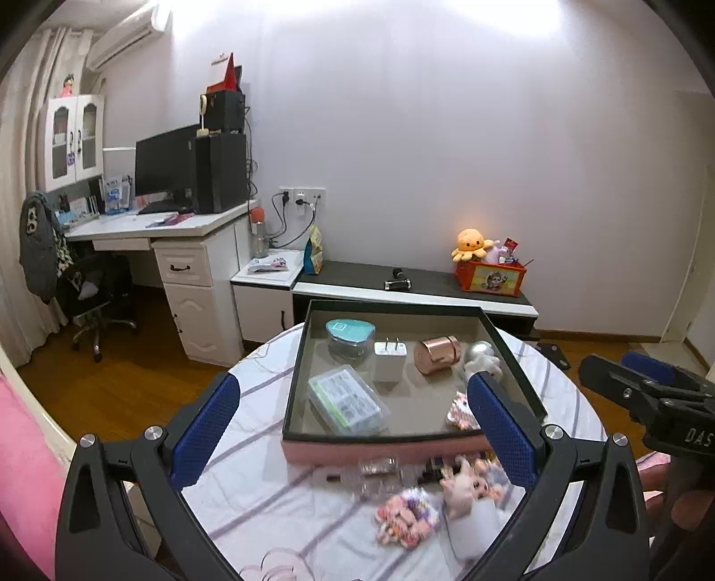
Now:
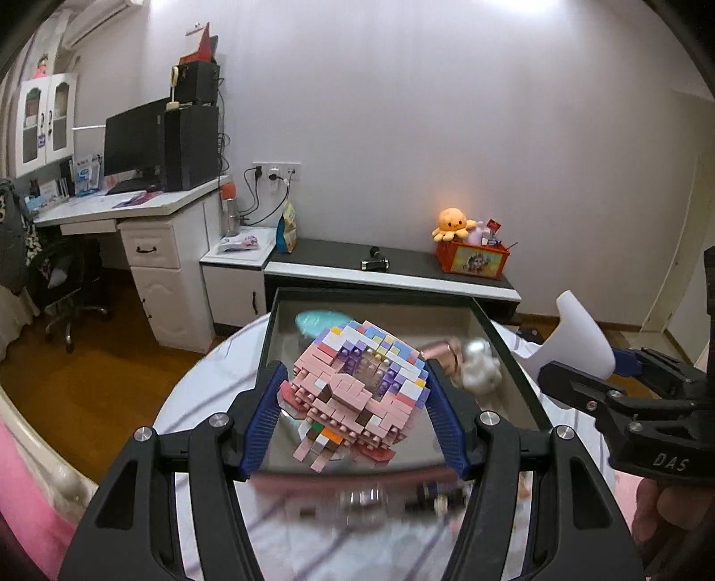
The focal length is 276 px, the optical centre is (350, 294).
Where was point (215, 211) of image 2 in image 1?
[245, 234]
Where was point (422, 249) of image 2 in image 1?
[443, 269]
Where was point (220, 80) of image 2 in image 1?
[247, 109]
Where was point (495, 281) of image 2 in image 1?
[513, 298]
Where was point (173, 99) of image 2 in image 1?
[203, 127]
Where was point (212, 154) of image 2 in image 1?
[240, 180]
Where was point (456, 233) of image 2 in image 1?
[474, 253]
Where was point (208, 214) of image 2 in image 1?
[239, 236]
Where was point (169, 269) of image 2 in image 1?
[202, 287]
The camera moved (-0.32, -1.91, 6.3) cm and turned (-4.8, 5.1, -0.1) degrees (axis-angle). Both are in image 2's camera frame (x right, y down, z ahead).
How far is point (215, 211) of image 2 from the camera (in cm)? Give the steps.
Match in image 1: (245, 234)
Lens distortion: too large to triangulate
Depth ≈ 114.1 cm
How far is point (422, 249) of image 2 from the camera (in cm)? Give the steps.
Match in image 1: (443, 269)
Lens distortion: small
Corrected for the turn = (443, 269) rotated by (4.8, -5.1, 0.1) degrees = (417, 247)
Parallax in x = 417 - 422 = -5 px, too small to triangulate
Depth ≈ 142.2 cm
